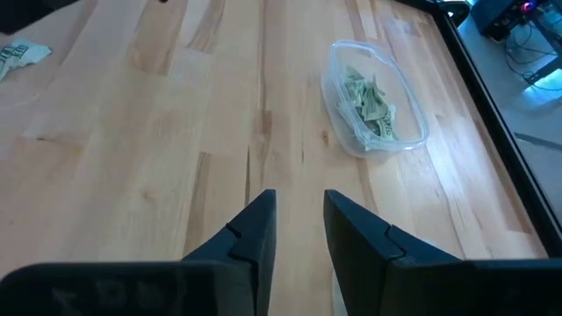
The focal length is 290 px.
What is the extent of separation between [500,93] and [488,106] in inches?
100.05

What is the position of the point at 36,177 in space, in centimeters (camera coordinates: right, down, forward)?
(-17.3, 1.5, 20.1)

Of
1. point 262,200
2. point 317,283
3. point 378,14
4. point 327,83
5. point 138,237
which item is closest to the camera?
point 262,200

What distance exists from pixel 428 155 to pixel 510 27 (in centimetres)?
362.3

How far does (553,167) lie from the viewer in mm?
2036

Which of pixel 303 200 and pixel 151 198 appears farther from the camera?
pixel 303 200

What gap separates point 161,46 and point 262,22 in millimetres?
143

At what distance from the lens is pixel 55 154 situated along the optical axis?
214mm

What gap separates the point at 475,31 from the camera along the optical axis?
9.603ft

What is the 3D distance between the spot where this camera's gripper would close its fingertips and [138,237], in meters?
0.151

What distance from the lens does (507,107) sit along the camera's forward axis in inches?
90.63

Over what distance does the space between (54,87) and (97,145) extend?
0.224ft

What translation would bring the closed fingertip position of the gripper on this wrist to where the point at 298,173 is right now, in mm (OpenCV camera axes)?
(7, -2, 167)

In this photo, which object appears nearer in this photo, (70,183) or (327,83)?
(70,183)

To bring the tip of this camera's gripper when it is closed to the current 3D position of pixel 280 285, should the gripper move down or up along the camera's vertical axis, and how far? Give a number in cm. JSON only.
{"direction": "down", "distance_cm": 8.0}

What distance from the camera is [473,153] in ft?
1.258

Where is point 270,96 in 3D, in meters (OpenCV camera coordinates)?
(-0.011, -0.065, 0.316)

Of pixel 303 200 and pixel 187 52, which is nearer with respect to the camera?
pixel 303 200

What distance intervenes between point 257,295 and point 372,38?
1.549 ft

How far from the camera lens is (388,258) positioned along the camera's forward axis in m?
0.060

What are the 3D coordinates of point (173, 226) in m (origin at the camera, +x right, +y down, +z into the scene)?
(-0.080, 0.053, 0.215)

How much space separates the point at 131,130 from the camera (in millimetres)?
243

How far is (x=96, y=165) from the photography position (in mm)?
219

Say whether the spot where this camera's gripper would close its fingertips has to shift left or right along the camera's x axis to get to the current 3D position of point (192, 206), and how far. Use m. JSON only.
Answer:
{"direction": "left", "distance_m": 0.080}

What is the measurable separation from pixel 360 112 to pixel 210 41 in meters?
0.191

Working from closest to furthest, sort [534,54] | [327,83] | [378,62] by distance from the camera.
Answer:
[327,83]
[378,62]
[534,54]

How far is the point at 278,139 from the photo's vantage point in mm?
290
